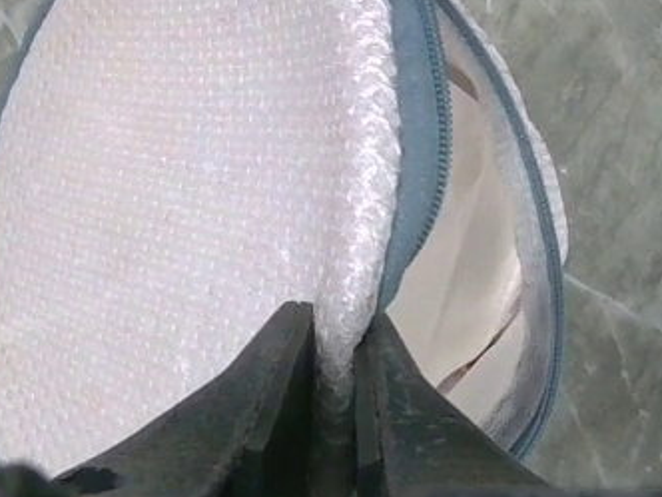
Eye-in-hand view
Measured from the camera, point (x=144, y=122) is 18.4 cm away.
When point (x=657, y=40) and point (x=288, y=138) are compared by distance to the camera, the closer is point (x=288, y=138).
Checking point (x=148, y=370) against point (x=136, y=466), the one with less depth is point (x=136, y=466).
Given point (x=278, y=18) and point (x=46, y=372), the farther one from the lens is point (x=46, y=372).
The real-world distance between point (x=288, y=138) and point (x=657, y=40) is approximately 22.7 cm.
